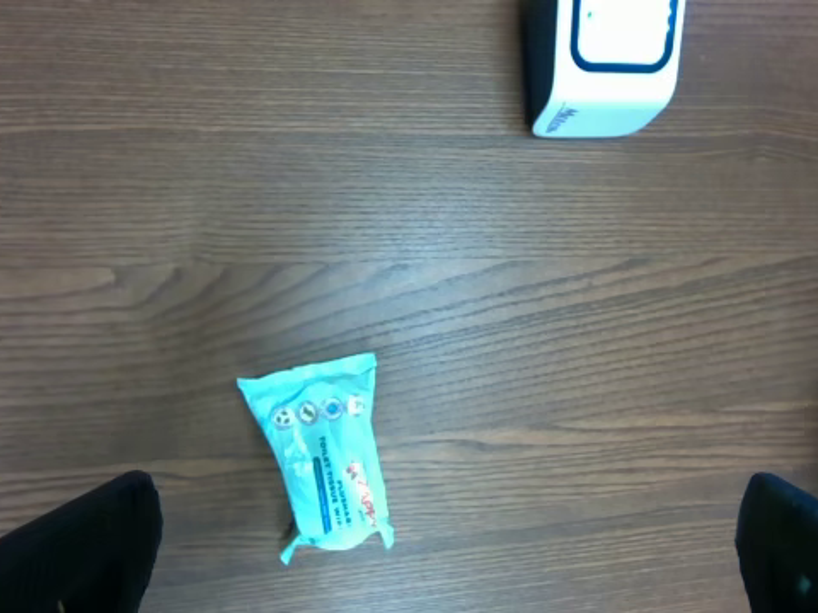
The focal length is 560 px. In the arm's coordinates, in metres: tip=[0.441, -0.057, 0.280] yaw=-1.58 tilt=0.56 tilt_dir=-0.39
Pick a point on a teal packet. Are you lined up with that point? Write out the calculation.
Teal packet: at (311, 401)
Spot straight below the gripper: (344, 383)
Error right in the picture ≈ -0.021 m
Error up in the picture ≈ -0.010 m
Picture right, in the arm's axes = (cos(yaw), sin(yaw)) = (cos(-1.58), sin(-1.58)) = (-0.009, -1.000)
Picture up, in the arm's axes = (-sin(yaw), cos(yaw)) = (1.000, -0.009)
Move = error right × picture right + error up × picture up = -0.021 × (-0.009, -1.000) + (-0.010) × (1.000, -0.009) = (-0.010, 0.021) m
Target = tip + move = (0.441, -0.057) + (-0.010, 0.021) = (0.431, -0.036) m
Length of the move = √((-0.010)² + 0.021²) = 0.023 m
Lined up (within 0.02 m)? 0.023 ≥ 0.02, so no
